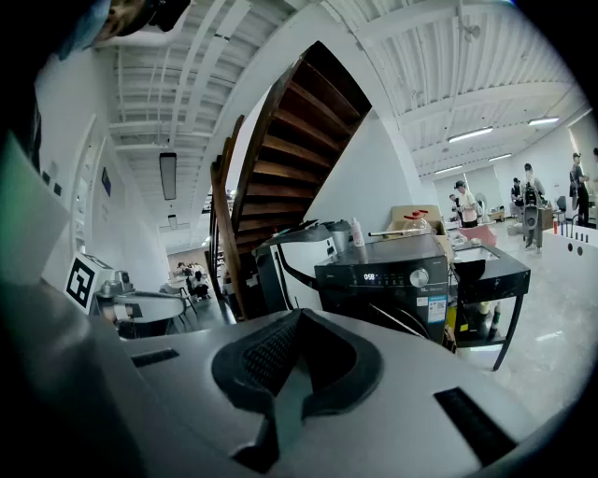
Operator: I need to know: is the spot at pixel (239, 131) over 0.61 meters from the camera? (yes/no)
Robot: Yes.
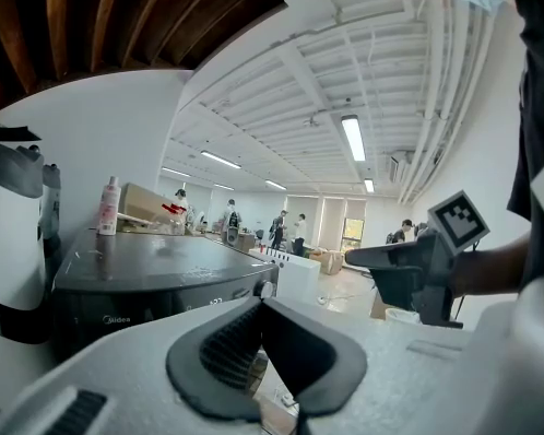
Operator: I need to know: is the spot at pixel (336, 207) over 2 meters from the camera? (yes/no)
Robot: Yes.
